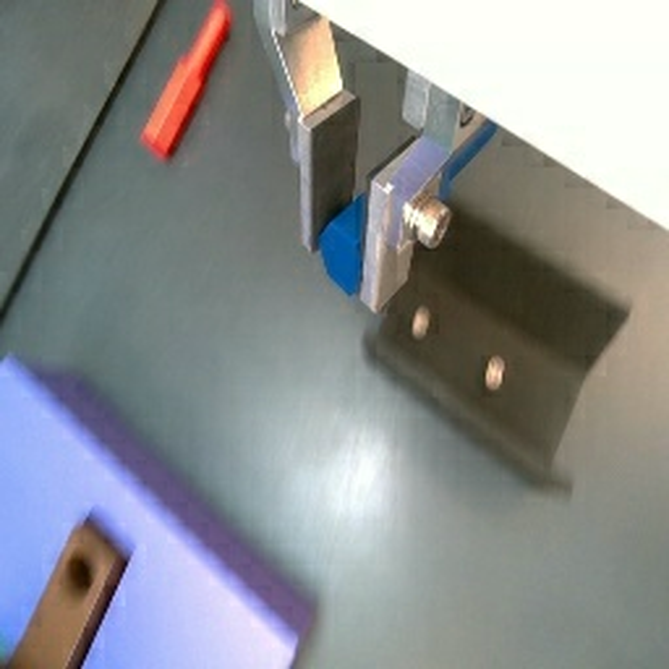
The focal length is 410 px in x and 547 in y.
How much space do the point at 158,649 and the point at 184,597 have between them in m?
0.03

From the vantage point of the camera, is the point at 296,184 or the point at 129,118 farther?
the point at 129,118

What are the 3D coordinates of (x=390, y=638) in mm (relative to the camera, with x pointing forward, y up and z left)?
(249, -139, -39)

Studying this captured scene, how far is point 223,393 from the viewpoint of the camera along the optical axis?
0.29 meters

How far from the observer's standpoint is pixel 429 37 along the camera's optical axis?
0.07 meters

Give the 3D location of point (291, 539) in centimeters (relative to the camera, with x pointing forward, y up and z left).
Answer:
(26.8, -10.0, 2.3)

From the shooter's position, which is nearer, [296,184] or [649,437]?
[649,437]

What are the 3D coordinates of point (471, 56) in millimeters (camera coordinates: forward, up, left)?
(69, 36, -25)

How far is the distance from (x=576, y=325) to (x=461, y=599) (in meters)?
0.14

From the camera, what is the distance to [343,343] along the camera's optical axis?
0.924ft

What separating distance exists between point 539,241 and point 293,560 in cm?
22.5

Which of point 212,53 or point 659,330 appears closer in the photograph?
point 659,330

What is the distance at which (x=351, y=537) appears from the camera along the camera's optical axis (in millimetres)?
262

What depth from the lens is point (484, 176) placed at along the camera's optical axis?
28.1 cm

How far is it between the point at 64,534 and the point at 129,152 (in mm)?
224

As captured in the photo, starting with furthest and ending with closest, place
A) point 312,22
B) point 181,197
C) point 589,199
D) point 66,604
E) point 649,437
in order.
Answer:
1. point 181,197
2. point 589,199
3. point 649,437
4. point 66,604
5. point 312,22

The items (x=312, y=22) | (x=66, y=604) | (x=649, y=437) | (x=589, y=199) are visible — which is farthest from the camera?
(x=589, y=199)

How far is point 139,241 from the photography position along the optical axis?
1.054 feet

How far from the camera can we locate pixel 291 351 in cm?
28.7

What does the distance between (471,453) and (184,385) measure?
0.20 meters

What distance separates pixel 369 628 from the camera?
0.827 ft

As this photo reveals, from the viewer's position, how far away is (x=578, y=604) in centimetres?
23.4

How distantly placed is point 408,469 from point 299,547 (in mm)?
81
